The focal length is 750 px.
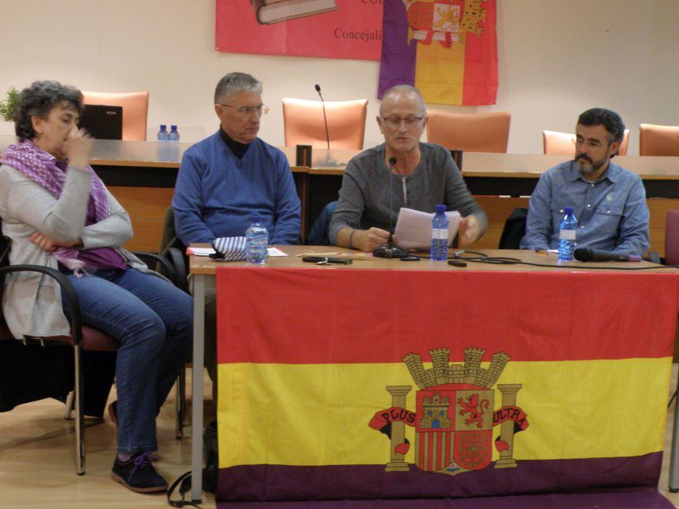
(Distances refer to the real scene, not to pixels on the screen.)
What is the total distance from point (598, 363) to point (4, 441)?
1.91 m

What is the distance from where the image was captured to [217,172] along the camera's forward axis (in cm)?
283

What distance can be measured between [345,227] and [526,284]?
2.59 feet

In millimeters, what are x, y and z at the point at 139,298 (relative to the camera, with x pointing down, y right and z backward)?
(139, -628, -2386)

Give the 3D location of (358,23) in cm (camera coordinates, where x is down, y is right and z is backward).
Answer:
(-185, 15, -606)

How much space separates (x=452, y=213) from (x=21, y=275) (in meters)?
1.33

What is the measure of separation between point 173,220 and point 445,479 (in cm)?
138

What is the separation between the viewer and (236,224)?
282 centimetres

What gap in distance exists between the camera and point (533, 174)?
12.4 ft

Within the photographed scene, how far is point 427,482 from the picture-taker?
2.10 m

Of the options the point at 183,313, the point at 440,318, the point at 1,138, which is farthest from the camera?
the point at 1,138

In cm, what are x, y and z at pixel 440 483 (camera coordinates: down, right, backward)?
(64, 28, -211)

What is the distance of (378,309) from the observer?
6.64ft

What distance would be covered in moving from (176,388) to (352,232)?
0.83 meters

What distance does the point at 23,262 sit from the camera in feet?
7.46

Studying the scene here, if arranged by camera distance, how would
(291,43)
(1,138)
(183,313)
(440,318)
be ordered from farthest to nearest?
(291,43) → (1,138) → (183,313) → (440,318)

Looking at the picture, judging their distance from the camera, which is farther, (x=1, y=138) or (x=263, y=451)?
(x=1, y=138)

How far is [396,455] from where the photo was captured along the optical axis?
2.08 metres

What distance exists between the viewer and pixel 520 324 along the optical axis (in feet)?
6.80

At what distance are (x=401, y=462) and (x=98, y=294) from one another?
39.5 inches

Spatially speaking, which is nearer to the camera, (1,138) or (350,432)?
(350,432)

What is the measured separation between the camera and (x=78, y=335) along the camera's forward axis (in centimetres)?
218

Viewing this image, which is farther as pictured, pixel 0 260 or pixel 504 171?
pixel 504 171
